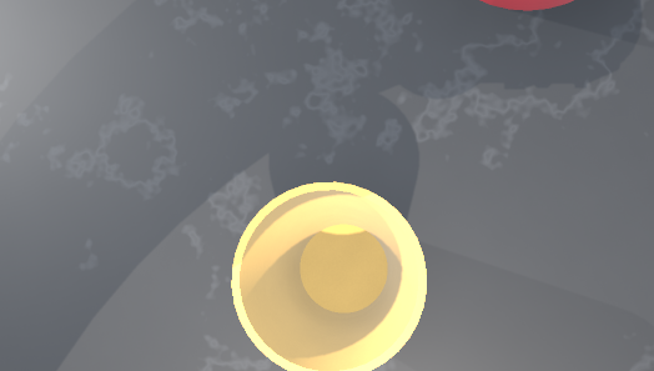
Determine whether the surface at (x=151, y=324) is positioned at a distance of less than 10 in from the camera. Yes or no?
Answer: No.
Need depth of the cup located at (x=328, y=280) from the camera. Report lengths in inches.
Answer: About 11.3 in.
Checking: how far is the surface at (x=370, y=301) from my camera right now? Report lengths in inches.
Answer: About 11.2 in from the camera.
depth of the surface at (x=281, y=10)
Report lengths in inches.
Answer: 12.1 in, roughly.
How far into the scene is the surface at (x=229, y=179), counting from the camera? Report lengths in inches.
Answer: It's roughly 11.9 in from the lens.
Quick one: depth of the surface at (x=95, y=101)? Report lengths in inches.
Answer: Approximately 12.3 in.
